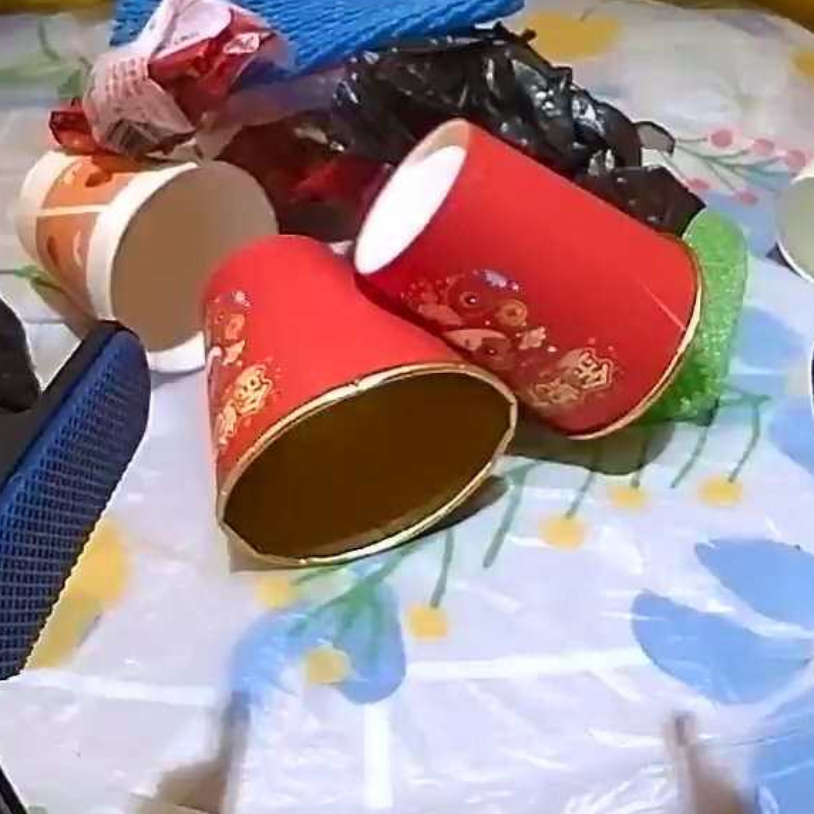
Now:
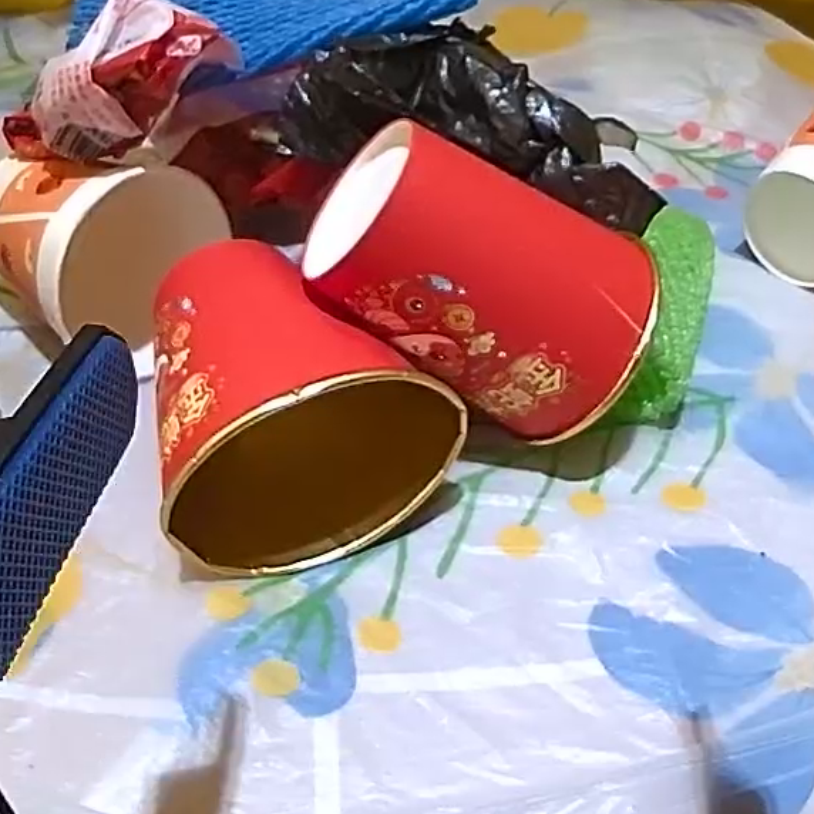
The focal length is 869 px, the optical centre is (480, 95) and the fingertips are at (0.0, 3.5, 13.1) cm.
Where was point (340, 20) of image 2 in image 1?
[387, 21]
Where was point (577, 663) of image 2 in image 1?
[620, 651]
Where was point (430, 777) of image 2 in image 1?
[478, 762]
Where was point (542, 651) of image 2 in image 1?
[587, 639]
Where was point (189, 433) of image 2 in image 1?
[247, 423]
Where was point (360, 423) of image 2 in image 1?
[409, 415]
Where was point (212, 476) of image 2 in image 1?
[267, 466]
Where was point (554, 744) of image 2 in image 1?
[598, 730]
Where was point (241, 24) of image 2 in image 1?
[287, 23]
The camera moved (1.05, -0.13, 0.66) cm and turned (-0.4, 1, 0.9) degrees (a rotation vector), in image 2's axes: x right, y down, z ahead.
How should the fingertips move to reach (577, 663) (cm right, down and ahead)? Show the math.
In image 1: (620, 651)
Lens distortion: too large to triangulate
Depth ≈ 17.9 cm
Right of the camera ≈ 2.4 cm
Down from the camera ≈ 14.0 cm
Offset = (right, down, depth) - fingertips = (2.4, 14.0, 17.9) - (0.0, 3.5, 13.1) = (2.4, 10.5, 4.8) cm
Would closing now pinch that exact spot? no
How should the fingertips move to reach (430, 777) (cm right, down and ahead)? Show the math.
In image 1: (478, 762)
Lens distortion: too large to triangulate
Depth ≈ 14.7 cm
Right of the camera ≈ -1.1 cm
Down from the camera ≈ 15.0 cm
Offset = (right, down, depth) - fingertips = (-1.1, 15.0, 14.7) - (0.0, 3.5, 13.1) = (-1.1, 11.5, 1.6) cm
Would closing now pinch that exact spot? no
